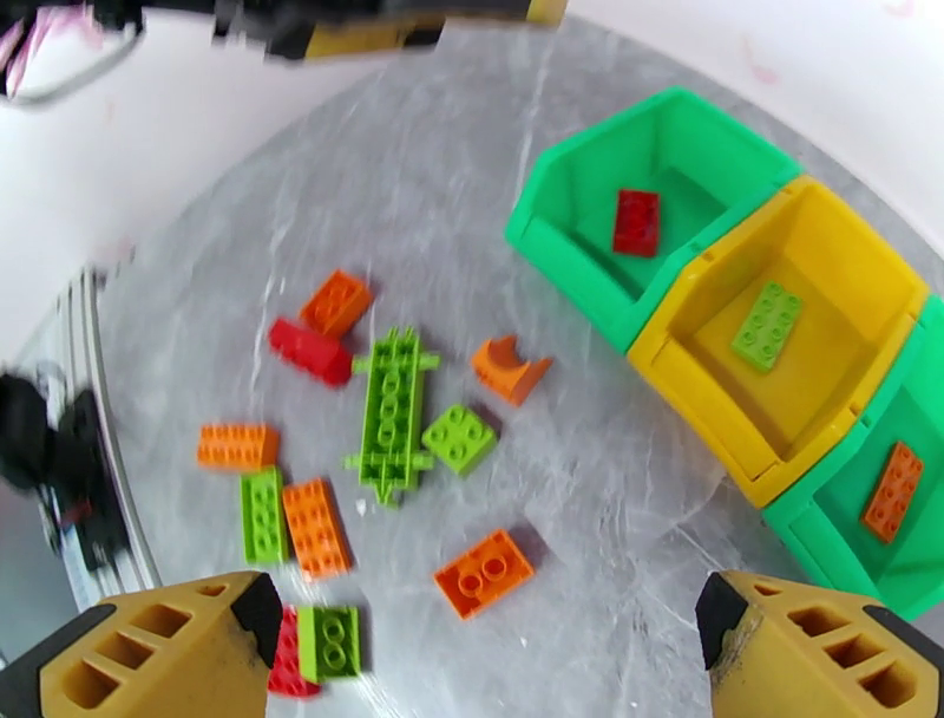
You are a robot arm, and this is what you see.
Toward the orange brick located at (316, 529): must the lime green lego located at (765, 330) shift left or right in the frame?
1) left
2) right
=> 1) left
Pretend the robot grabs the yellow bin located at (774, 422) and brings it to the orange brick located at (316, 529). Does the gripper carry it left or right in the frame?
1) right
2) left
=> 2) left
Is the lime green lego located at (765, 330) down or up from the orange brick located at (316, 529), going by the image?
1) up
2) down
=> 1) up
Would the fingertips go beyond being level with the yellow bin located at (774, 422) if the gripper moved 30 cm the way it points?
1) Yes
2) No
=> 1) Yes
